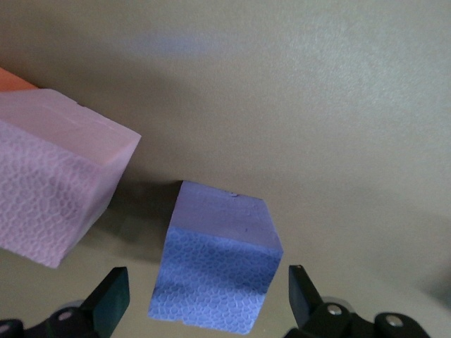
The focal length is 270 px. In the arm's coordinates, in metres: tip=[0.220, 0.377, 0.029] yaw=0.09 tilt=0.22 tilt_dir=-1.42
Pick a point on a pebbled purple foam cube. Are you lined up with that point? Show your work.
Pebbled purple foam cube: at (65, 154)
Spot straight below the gripper: (209, 269)
Error right in the image ≈ -0.054 m
Error up in the image ≈ 0.081 m
Image right, in the arm's axes = (cos(yaw), sin(yaw)) = (cos(0.09), sin(0.09)) = (0.996, 0.090)
Image up, in the arm's axes = (-sin(yaw), cos(yaw)) = (-0.090, 0.996)
Move = error right * image right + error up * image up = -0.054 * (0.996, 0.090) + 0.081 * (-0.090, 0.996) = (-0.061, 0.076) m
New position = tip + move = (0.220, 0.377) + (-0.061, 0.076) = (0.159, 0.453) m
Distance to move = sqrt((-0.061)^2 + 0.076^2) = 0.097 m
Lined up (within 0.02 m)? 0.097 >= 0.02, so no
